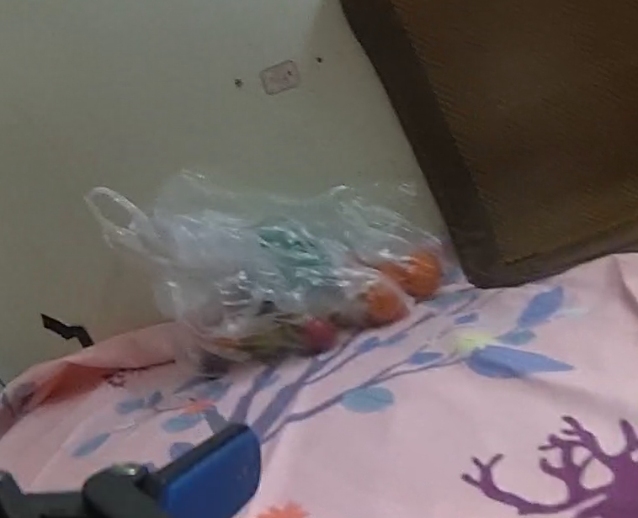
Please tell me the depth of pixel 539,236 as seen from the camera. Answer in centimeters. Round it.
50 cm
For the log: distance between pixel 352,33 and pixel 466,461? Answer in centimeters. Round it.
37 cm
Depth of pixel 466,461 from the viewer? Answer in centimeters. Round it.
29 cm
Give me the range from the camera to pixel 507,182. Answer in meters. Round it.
0.51 m
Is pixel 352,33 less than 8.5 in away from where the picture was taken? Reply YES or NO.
NO
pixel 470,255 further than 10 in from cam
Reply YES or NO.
YES
